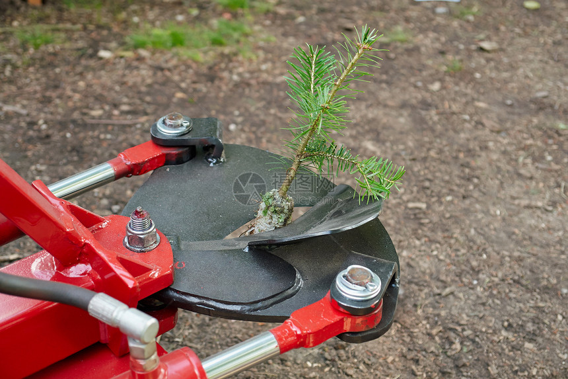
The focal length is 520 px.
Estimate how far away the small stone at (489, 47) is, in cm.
361.7
